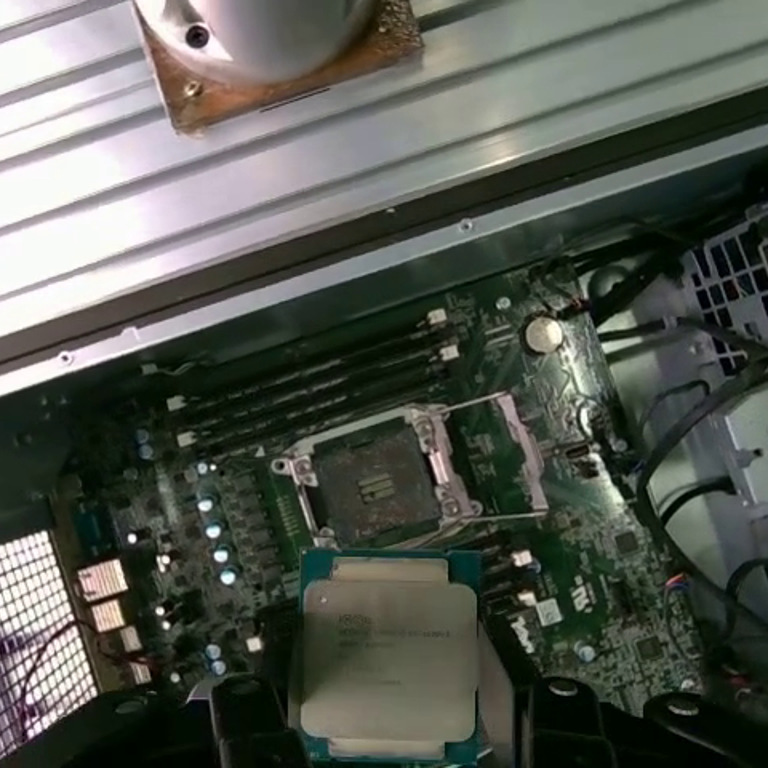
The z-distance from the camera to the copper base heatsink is 37.4 centimeters.
